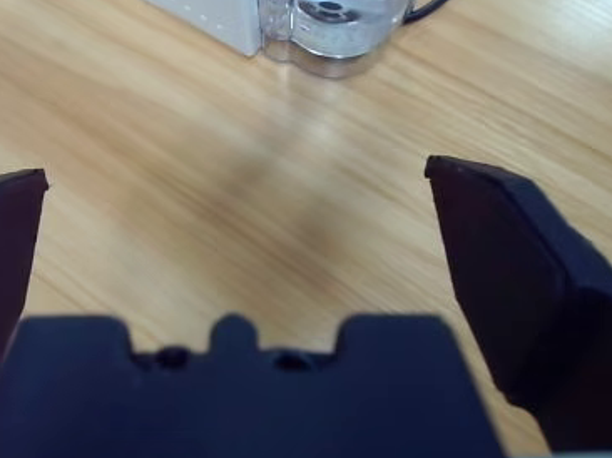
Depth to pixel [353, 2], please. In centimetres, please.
~22.8 cm

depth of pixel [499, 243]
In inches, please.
~4.0 in

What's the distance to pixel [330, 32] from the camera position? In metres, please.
~0.255 m

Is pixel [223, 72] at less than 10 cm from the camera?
no

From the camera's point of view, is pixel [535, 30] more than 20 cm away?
yes

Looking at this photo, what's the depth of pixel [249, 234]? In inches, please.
~11.1 in

